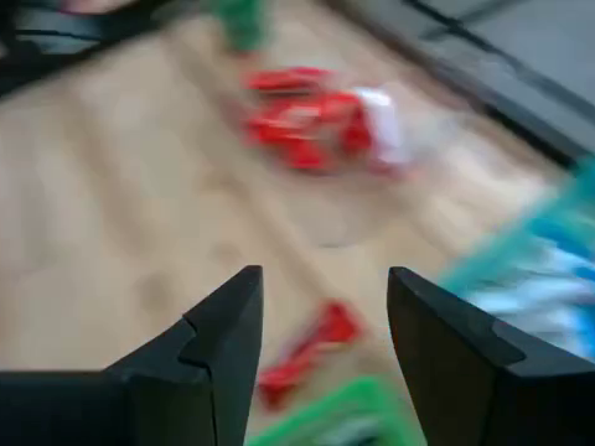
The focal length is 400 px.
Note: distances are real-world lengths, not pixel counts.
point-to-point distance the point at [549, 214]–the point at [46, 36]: 58 centimetres.
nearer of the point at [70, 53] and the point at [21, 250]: The point at [21, 250].
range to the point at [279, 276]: 32 centimetres.
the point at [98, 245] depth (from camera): 36 centimetres.
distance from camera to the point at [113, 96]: 47 centimetres.
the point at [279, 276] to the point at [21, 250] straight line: 24 centimetres.
